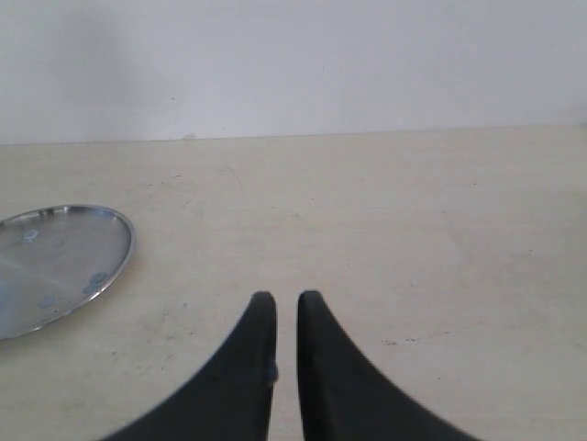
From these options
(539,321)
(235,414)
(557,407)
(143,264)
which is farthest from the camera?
(143,264)

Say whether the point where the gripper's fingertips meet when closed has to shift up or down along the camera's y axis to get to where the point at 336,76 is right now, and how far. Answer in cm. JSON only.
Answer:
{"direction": "up", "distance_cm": 21.6}

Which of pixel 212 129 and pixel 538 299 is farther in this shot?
pixel 212 129

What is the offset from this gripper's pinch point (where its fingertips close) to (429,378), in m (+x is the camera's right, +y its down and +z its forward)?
(0.101, 0.098, 0.214)

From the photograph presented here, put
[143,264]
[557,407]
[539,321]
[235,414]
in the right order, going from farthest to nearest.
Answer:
[143,264] → [539,321] → [557,407] → [235,414]

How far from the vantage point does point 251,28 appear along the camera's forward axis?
63.0 centimetres

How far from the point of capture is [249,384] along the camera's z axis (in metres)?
0.072

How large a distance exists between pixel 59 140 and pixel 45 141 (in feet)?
0.079

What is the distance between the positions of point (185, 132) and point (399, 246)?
1.366 feet

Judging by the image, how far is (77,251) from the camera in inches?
19.00

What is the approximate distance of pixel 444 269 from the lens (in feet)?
1.432

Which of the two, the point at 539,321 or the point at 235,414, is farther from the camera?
the point at 539,321

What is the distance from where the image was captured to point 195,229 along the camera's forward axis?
0.515m

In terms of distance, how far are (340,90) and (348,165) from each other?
5.00 inches

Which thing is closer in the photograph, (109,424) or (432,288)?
(109,424)

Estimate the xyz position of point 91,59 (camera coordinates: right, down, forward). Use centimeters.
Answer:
(-29.4, -20.8, 66.7)

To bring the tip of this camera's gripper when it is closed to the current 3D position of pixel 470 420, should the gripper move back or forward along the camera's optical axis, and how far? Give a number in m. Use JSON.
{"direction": "forward", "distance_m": 0.186}

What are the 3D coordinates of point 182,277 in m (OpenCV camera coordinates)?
(-0.107, 0.075, 0.445)

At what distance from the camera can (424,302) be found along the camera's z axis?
15.74 inches

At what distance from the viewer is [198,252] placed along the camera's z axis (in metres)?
0.478

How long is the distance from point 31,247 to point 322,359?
50.0 cm

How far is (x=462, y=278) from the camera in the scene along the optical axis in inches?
16.69

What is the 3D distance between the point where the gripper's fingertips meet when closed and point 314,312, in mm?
25

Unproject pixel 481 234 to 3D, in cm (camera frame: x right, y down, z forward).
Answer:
(20.0, 3.5, 48.0)

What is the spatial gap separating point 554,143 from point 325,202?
36.4 cm

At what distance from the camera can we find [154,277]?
0.447m

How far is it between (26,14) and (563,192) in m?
0.741
